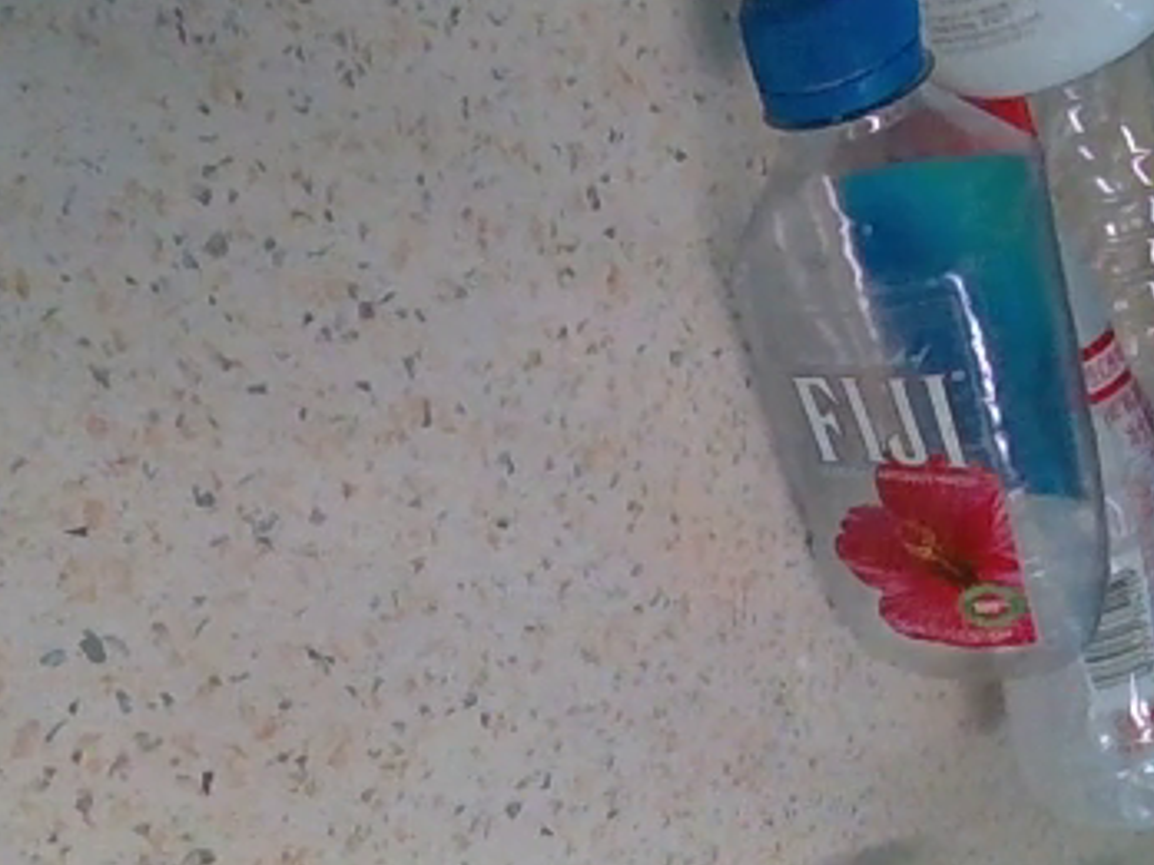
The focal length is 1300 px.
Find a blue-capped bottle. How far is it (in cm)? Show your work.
Location: (900, 286)
Endpoints: (750, 346), (1061, 281)
Size in the image = √((1061 − 750)² + (346 − 281)²) = 318 px
Real size ≈ 6.0 cm
Distance from the camera = focal length × real size / size in the image = 1300 × 6.0 / 318 = 24.5 cm
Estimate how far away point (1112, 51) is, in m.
0.251
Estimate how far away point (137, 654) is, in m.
0.179
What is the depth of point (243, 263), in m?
0.183
